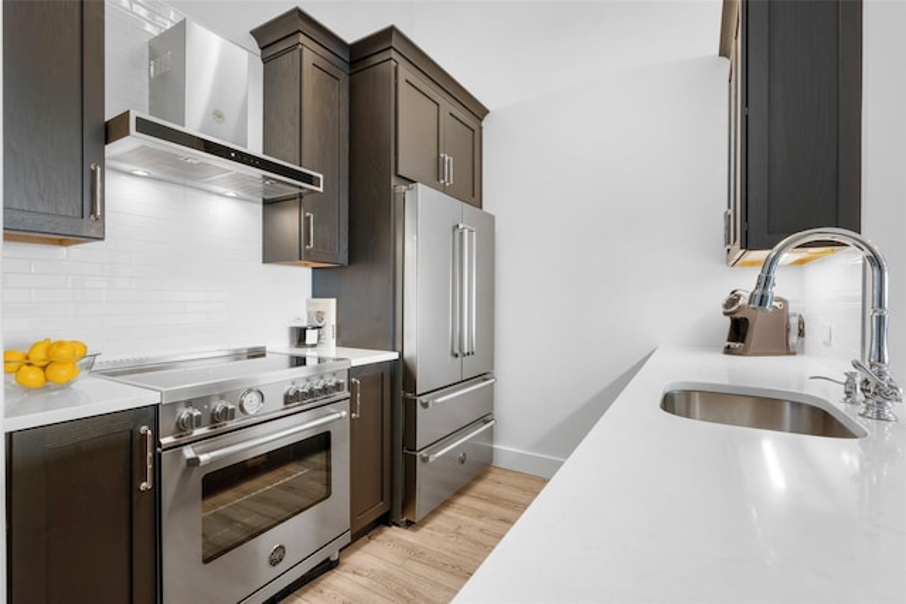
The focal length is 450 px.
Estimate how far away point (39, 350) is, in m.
1.389
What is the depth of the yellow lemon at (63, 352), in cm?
139.5
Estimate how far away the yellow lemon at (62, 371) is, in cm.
138.2
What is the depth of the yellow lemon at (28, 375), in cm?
133.8
